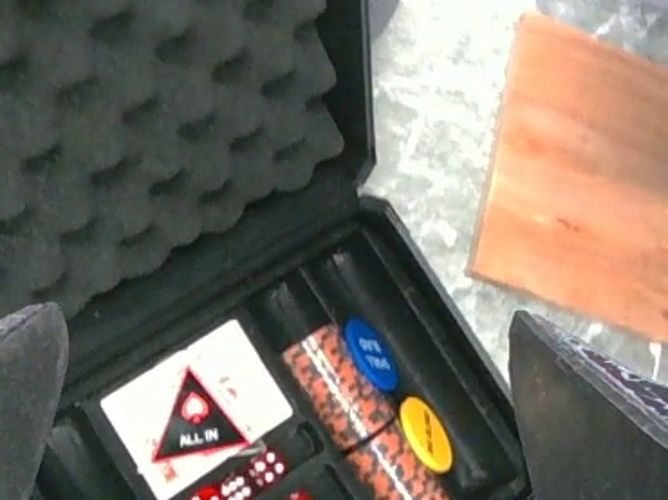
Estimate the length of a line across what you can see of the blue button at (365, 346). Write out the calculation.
Physical size ≈ 4.9 cm
Opposite edges: (350, 320), (392, 390)
Size in pixels = sqrt((392 - 350)^2 + (390 - 320)^2) = 82 px
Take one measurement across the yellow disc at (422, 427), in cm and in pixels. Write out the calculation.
Physical size ≈ 4.9 cm
Opposite edges: (405, 399), (448, 471)
Size in pixels = sqrt((448 - 405)^2 + (471 - 399)^2) = 84 px
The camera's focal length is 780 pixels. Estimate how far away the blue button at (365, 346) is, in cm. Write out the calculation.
Depth = focal length * physical size / size in pixels = 780 * 4.9 / 82 = 46.6 cm
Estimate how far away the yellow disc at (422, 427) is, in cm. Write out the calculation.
Depth = focal length * physical size / size in pixels = 780 * 4.9 / 84 = 45.5 cm
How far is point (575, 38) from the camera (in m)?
0.614
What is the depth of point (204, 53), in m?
0.376
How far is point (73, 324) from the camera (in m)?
0.417
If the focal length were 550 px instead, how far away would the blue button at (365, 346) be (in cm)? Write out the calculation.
Depth = focal length * physical size / size in pixels = 550 * 4.9 / 82 = 32.9 cm
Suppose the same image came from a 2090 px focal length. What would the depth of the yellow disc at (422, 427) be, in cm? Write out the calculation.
Depth = focal length * physical size / size in pixels = 2090 * 4.9 / 84 = 121.9 cm
